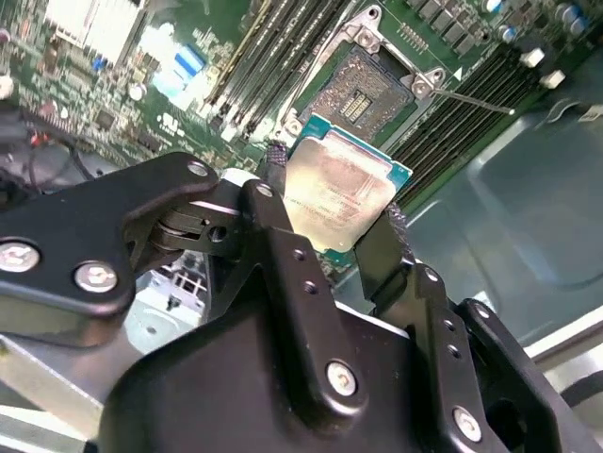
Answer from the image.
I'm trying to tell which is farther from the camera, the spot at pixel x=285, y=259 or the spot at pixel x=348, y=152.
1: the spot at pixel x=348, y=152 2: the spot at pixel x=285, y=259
1
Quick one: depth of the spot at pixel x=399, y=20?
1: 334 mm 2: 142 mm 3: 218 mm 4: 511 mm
3
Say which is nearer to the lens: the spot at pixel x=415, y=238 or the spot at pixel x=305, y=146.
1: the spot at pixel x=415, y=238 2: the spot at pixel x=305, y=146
2
